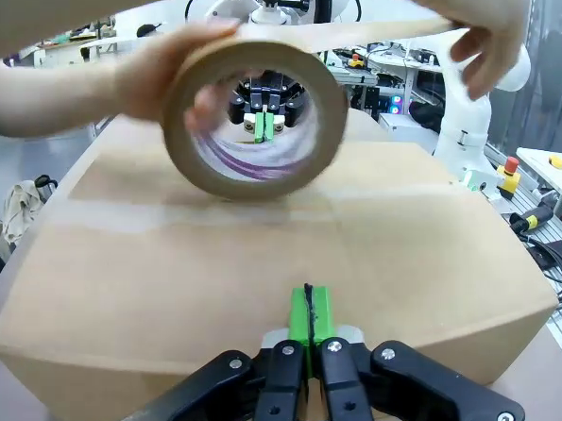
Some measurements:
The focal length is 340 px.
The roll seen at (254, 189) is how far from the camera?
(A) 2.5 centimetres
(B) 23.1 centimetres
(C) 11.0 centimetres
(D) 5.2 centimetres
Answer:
(B) 23.1 centimetres
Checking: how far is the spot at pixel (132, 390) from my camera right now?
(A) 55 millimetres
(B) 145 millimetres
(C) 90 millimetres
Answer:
(B) 145 millimetres
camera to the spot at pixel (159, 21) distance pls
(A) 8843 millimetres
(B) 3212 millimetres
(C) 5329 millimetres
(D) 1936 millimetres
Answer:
(B) 3212 millimetres
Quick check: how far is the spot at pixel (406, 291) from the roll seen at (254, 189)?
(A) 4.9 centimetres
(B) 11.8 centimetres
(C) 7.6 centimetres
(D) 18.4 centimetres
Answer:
(B) 11.8 centimetres
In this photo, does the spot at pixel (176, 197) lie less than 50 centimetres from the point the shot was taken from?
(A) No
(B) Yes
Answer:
(B) Yes
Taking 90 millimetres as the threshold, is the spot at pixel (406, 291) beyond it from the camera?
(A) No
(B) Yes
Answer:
(B) Yes
